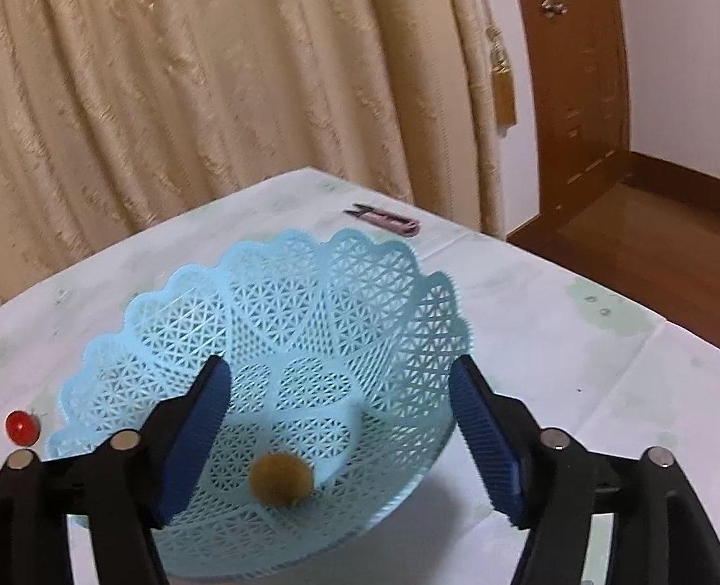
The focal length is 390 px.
Seen from the camera, the surface at (288, 326) lies at a depth of 25 centimeters.
The distance separating the surface at (583, 43) and the surface at (288, 340) is roughly 176 centimeters.
Of the pair the surface at (416, 118) and the surface at (463, 246), the one farther out is the surface at (416, 118).
Seen from the camera, the surface at (583, 43) lies at a depth of 121 centimeters.
In camera coordinates, the surface at (288, 340) has a depth of 25 centimeters.
The direct distance between the surface at (456, 266) and the surface at (416, 118) works out to 64 centimeters.
